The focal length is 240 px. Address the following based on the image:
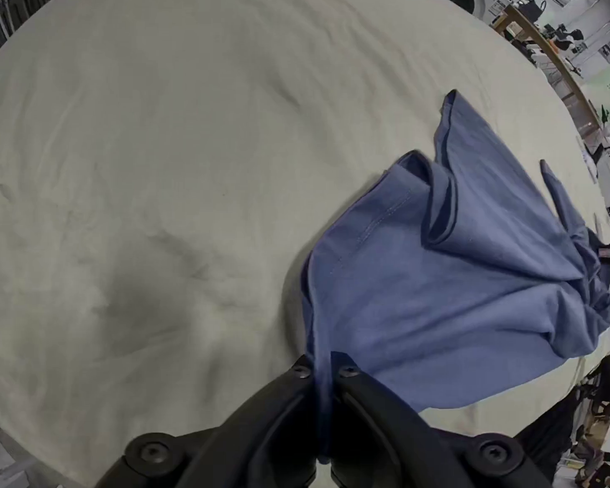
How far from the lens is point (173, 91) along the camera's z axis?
12.1cm

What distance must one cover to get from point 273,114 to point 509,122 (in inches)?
14.24

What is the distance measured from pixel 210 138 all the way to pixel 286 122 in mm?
47

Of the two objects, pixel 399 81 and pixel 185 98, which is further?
pixel 399 81

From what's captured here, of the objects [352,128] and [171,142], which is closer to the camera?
[171,142]

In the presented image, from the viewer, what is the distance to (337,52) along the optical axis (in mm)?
166

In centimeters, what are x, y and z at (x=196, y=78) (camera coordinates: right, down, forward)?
(-7.5, -11.2, 12.7)

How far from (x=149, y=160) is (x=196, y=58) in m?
0.091

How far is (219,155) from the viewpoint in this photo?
0.402 ft

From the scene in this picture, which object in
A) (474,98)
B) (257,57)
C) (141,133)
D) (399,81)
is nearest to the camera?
(141,133)

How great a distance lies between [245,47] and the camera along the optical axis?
0.142 metres

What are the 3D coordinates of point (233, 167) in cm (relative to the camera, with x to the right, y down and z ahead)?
(-4.0, -4.2, 12.4)

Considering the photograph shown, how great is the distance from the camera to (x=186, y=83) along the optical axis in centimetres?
12.5

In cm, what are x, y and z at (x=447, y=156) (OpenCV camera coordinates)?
(12.5, -7.9, 17.8)

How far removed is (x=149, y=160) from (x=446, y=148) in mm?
229

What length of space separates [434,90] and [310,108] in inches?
6.32

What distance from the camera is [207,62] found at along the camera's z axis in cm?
13.1

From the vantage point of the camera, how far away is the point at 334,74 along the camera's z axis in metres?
0.157

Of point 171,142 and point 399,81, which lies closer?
point 171,142

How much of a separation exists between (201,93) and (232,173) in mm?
65

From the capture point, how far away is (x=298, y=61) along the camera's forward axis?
0.151 metres

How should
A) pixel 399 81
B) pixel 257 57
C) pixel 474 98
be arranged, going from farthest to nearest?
pixel 474 98, pixel 399 81, pixel 257 57

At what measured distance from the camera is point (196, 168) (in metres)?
0.119
